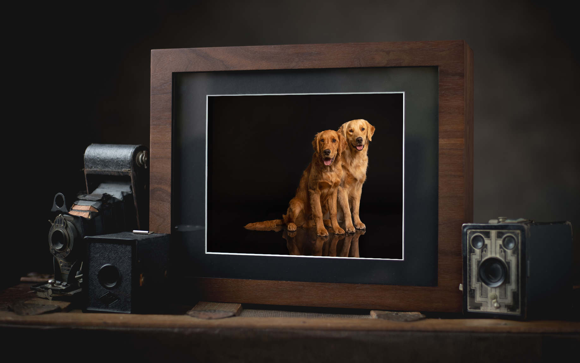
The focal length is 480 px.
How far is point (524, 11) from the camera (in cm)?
71.1
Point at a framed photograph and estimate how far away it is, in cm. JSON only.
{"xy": [270, 159], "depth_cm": 61.3}
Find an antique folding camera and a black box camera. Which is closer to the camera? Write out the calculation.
Antique folding camera: at (96, 211), depth ≈ 60.3 cm
Black box camera: at (516, 269), depth ≈ 50.6 cm
Depths: 50.6 < 60.3
Closer to the camera: black box camera
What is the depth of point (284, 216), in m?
0.61
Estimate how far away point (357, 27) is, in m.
0.74
